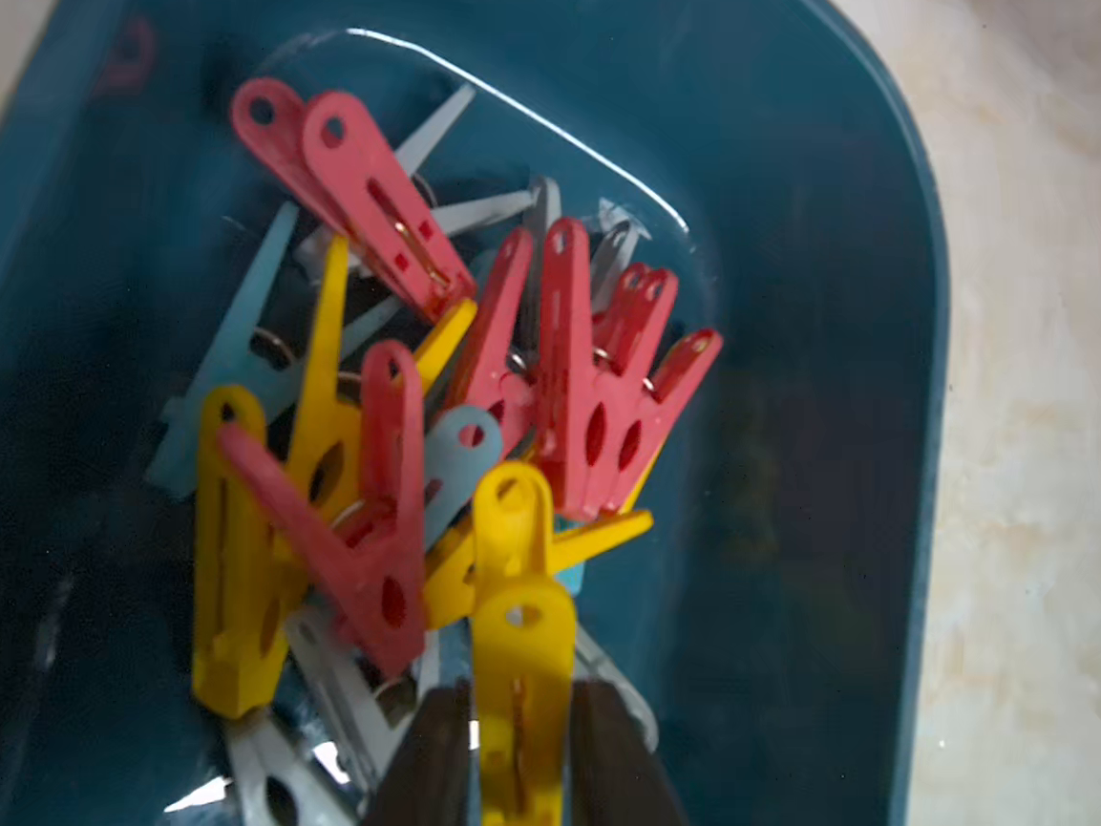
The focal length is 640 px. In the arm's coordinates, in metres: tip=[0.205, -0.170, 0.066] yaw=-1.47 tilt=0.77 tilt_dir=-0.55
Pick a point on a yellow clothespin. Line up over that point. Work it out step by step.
Yellow clothespin: pixel (521, 625)
Going straight down, the gripper lands at: (516, 718)
Offset right in the image ~ -0.001 m
Offset up in the image ~ 0.013 m
Image right, in the arm's axes = (cos(yaw), sin(yaw)) = (cos(-1.47), sin(-1.47)) = (0.101, -0.995)
Image up, in the arm's axes = (-sin(yaw), cos(yaw)) = (0.995, 0.101)
Move = offset right * image right + offset up * image up = -0.001 * (0.101, -0.995) + 0.013 * (0.995, 0.101) = (0.013, 0.002) m
New position = tip + move = (0.205, -0.170) + (0.013, 0.002) = (0.218, -0.168) m
Distance to move = sqrt(0.013**2 + 0.002**2) = 0.013 m
Already lined up (within 0.02 m)? 0.013 < 0.02, so yes
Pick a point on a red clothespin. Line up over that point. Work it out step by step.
Red clothespin: pixel (604, 411)
Going straight down, the gripper lands at: (516, 718)
Offset right in the image ~ 0.030 m
Offset up in the image ~ 0.043 m
Image right, in the arm's axes = (cos(yaw), sin(yaw)) = (cos(-1.47), sin(-1.47)) = (0.101, -0.995)
Image up, in the arm's axes = (-sin(yaw), cos(yaw)) = (0.995, 0.101)
Move = offset right * image right + offset up * image up = 0.030 * (0.101, -0.995) + 0.043 * (0.995, 0.101) = (0.046, -0.026) m
New position = tip + move = (0.205, -0.170) + (0.046, -0.026) = (0.251, -0.196) m
Distance to move = sqrt(0.046**2 + (-0.026)**2) = 0.053 m
Already lined up (within 0.02 m)? 0.053 >= 0.02, so no
